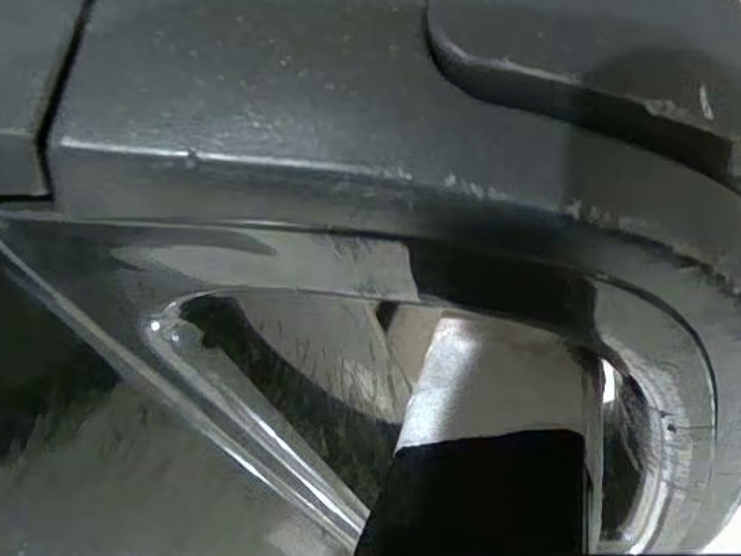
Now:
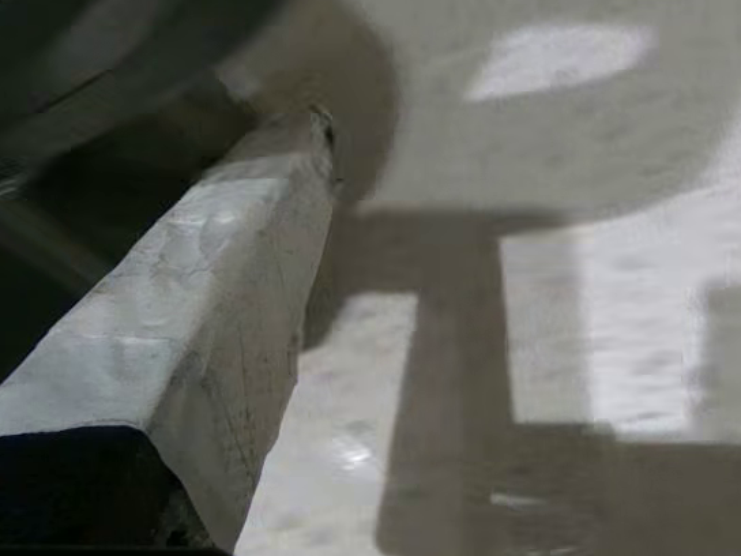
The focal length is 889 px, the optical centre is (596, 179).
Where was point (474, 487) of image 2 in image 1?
out of view
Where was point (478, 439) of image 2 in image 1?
out of view
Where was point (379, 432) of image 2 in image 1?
out of view
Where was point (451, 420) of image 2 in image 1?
out of view
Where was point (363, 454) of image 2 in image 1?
out of view
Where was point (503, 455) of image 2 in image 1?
out of view
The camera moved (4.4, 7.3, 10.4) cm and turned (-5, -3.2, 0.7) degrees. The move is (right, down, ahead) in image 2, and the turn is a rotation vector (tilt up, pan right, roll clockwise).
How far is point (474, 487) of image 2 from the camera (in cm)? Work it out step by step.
In image 1: out of view, so can't triangulate
Estimated depth: about 15.6 cm
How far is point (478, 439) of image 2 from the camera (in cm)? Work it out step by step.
In image 1: out of view, so can't triangulate
Estimated depth: about 16.0 cm
